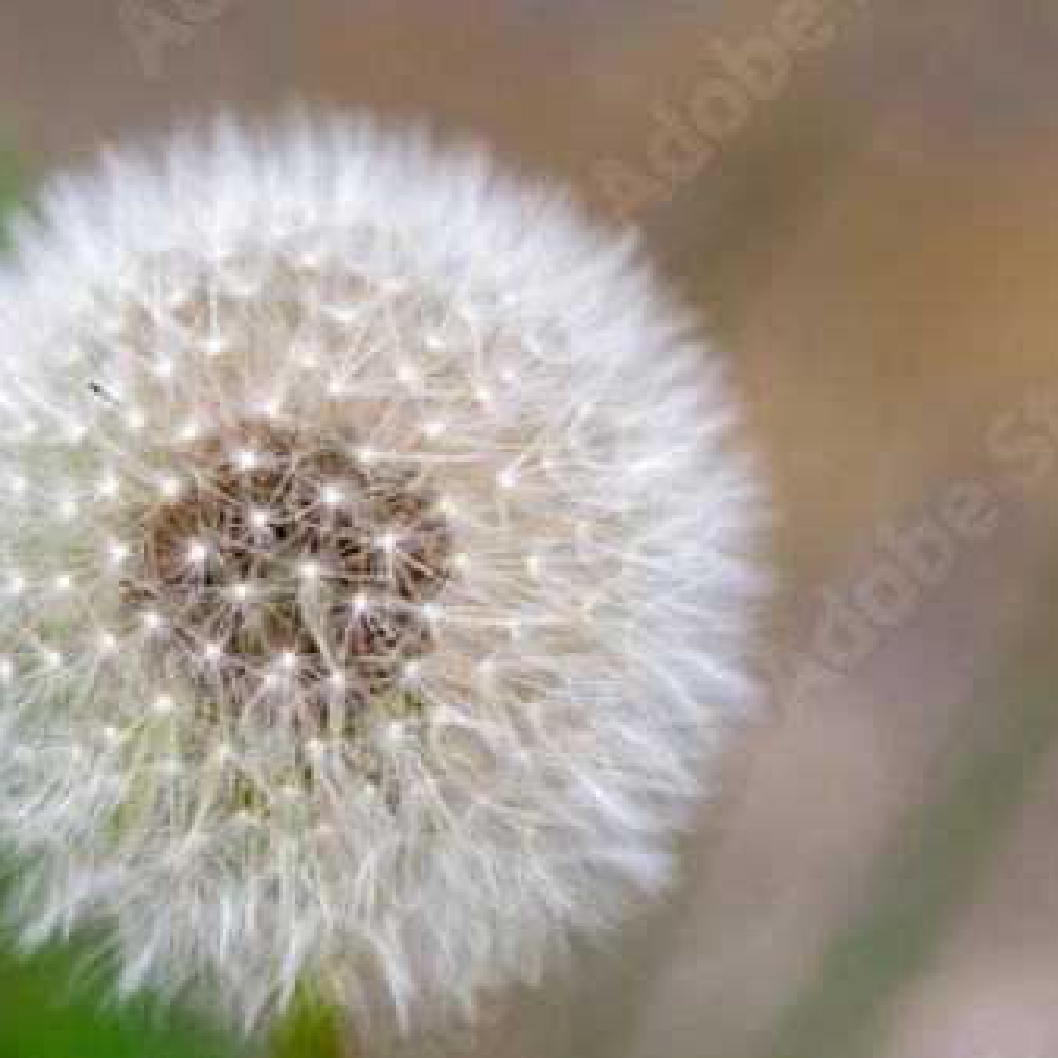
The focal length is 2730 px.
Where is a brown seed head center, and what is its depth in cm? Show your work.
Pixel: (287, 572)
Opposite edges: (124, 576), (444, 563)
Span in pixels = √((444 - 124)² + (576 - 563)²) = 320 px
Actual span ≈ 1.5 cm
Depth = focal length · actual span / span in pixels = 2730 · 1.5 / 320 = 12.8 cm
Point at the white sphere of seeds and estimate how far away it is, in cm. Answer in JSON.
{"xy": [306, 576], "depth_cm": 12.6}
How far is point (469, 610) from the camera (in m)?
0.13
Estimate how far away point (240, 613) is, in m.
0.13
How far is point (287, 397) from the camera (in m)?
0.13
